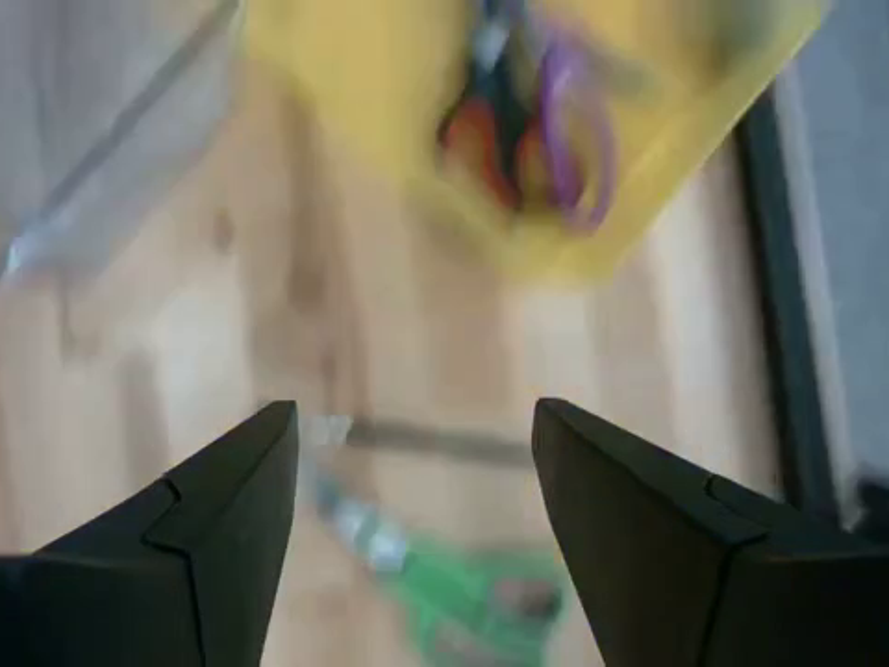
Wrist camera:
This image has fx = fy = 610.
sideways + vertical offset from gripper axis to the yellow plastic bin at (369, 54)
1.4 centimeters left, 8.0 centimeters up.
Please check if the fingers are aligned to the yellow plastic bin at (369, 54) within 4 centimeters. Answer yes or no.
No.
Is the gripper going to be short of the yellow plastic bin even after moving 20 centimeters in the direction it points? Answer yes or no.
Yes.
